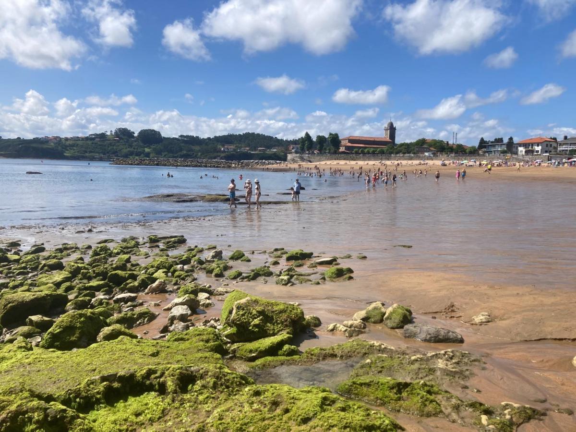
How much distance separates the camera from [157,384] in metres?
3.86

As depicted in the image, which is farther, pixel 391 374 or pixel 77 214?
pixel 77 214

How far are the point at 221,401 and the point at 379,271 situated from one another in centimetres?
692

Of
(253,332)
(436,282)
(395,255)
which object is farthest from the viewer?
(395,255)

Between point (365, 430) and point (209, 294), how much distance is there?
586 centimetres

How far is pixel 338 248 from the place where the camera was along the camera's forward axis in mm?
12969

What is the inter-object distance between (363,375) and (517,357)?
7.83 feet

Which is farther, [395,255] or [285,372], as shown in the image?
[395,255]

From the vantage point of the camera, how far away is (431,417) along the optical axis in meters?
3.71

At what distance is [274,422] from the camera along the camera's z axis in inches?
130

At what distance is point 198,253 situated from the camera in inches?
522

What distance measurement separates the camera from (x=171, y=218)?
23750 millimetres

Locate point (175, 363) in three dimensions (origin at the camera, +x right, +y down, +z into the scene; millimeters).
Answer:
(-1298, 1697, 4297)

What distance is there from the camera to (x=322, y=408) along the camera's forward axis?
3445mm

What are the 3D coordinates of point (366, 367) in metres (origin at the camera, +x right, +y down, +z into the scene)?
(1.00, 1.91, 4.70)

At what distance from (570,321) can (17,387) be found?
7732mm

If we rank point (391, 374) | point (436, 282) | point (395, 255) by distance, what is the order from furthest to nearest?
point (395, 255), point (436, 282), point (391, 374)

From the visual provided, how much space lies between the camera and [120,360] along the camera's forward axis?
429 centimetres

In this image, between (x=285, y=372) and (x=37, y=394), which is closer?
(x=37, y=394)

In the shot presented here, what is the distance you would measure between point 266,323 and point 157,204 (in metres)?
28.2

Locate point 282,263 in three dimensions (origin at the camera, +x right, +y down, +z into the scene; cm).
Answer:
(-15, 145, 1130)

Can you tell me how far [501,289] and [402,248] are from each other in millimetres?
4506

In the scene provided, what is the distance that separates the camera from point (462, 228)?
15695 millimetres
